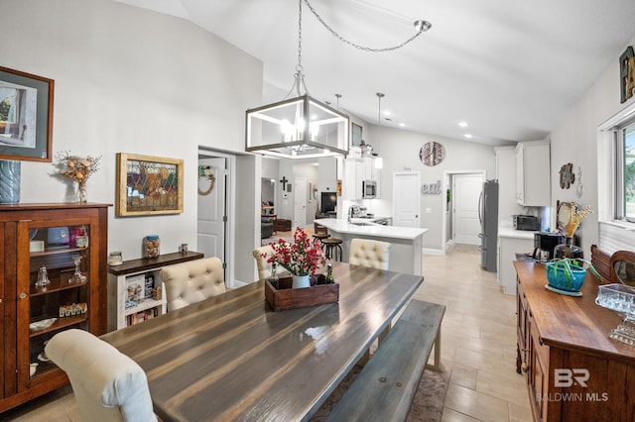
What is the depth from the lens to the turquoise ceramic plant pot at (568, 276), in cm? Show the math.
Edges: (546, 275), (585, 275)
Physical size across the line of sight ≈ 22.6 cm
Size in pixels = 585 - 546 = 39 px
Focal length ≈ 290 px
Depth = focal length · physical size / size in pixels = 290 · 22.6 / 39 = 168.1 cm
